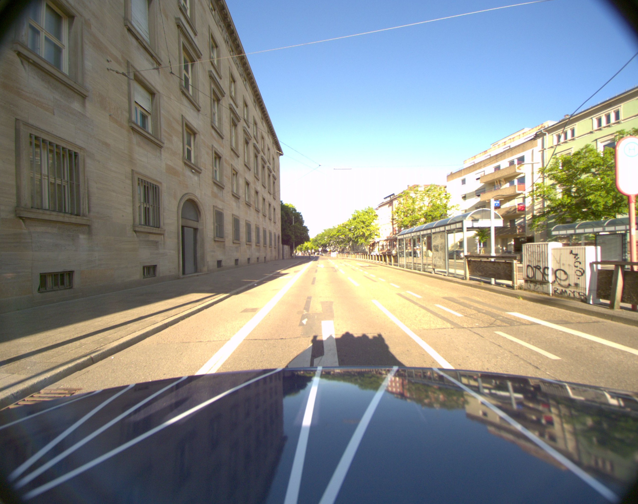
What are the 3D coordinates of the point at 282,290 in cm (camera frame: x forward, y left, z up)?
(997, 168, -161)

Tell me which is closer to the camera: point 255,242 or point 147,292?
point 147,292

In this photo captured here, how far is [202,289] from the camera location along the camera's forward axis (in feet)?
31.8

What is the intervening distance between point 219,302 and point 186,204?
26.8 ft

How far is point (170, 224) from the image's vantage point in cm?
1113

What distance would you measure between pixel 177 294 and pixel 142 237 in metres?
3.06

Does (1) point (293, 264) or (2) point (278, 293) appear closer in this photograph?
(2) point (278, 293)

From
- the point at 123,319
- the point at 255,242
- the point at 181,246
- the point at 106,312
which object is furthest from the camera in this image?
the point at 255,242

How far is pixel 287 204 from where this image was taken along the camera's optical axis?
60.7 metres

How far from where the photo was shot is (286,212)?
177 ft

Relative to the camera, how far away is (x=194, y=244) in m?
13.9

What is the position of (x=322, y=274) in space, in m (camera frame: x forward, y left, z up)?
(16.09, -0.19, -1.44)

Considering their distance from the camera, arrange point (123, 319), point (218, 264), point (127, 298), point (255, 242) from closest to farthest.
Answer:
point (123, 319), point (127, 298), point (218, 264), point (255, 242)

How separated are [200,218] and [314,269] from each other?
1014cm

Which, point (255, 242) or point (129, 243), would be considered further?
point (255, 242)

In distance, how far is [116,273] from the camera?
8147 mm

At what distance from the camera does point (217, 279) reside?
13063 millimetres

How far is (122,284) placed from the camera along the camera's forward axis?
838cm

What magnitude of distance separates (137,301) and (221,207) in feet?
35.3

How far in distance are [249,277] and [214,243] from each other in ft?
12.3

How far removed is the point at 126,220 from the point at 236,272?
8.91 metres

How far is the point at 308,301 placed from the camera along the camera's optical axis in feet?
24.9

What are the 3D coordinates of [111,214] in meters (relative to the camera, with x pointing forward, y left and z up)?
(8.00, 7.45, 1.41)
